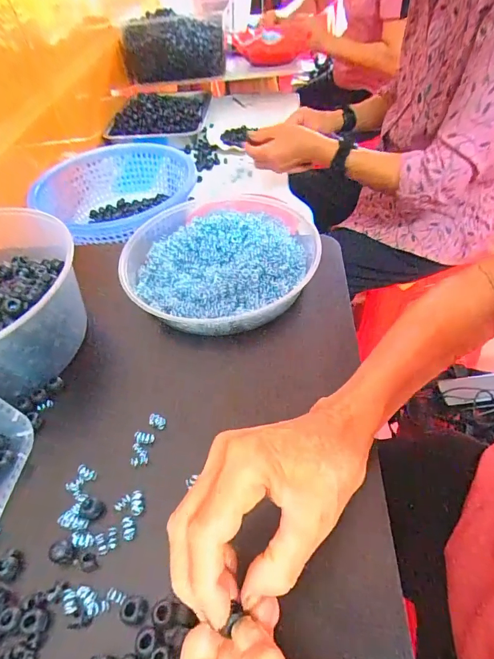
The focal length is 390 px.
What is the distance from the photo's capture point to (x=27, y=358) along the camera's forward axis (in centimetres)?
35.6

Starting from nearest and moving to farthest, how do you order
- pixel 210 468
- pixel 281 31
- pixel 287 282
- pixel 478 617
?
pixel 210 468, pixel 478 617, pixel 287 282, pixel 281 31

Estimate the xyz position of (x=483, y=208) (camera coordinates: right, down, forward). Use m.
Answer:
(0.451, -0.230, 0.738)

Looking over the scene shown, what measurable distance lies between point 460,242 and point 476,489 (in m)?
0.529

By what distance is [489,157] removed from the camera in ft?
1.987

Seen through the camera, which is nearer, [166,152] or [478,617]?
[478,617]

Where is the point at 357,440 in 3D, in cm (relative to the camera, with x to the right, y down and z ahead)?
(6.2, 6.3, 21.9)

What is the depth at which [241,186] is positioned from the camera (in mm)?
846

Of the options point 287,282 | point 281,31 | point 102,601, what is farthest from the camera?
point 281,31

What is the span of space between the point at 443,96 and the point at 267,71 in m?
0.660

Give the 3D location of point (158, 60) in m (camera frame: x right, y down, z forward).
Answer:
(-0.271, -0.820, 1.182)

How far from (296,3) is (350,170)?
2.444ft

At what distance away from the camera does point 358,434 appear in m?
0.222

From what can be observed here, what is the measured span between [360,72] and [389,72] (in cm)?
9.6

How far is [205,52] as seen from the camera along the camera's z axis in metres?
1.115

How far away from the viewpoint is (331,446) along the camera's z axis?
214mm

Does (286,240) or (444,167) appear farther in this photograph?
(444,167)

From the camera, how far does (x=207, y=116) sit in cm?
112.4

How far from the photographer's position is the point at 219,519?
19.1 cm

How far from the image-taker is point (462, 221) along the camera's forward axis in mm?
742

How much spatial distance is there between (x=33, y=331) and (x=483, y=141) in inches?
25.72

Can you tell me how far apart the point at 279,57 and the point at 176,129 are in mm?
387

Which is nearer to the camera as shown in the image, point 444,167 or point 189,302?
point 189,302
